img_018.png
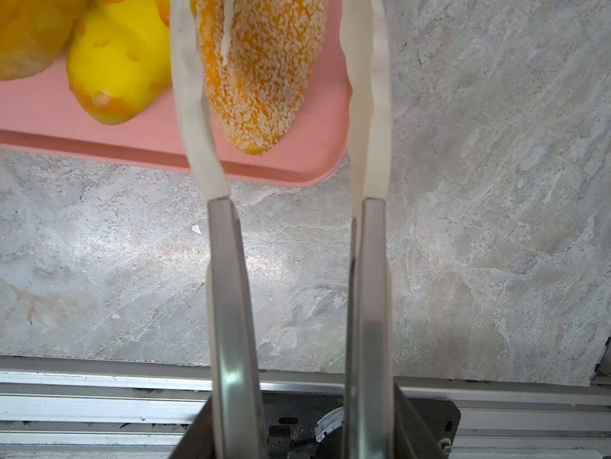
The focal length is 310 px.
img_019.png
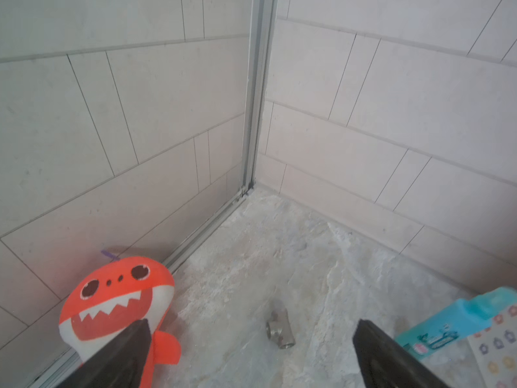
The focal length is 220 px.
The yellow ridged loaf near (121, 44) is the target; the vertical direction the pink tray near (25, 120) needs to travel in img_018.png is up.
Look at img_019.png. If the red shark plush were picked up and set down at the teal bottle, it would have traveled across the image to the right.
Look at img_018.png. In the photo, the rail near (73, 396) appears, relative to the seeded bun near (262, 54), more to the left.
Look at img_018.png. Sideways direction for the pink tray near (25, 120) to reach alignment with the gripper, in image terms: right.
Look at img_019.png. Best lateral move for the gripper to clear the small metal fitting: left.
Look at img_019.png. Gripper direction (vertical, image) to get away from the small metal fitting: up.
